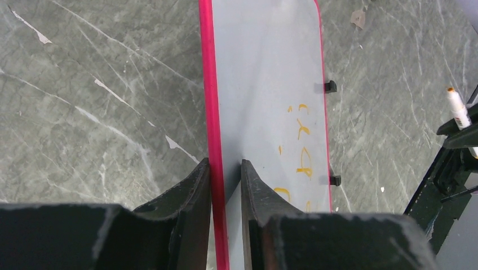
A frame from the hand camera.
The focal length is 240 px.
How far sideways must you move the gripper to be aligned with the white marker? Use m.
right: 0.200

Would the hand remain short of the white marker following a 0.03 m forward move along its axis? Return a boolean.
true

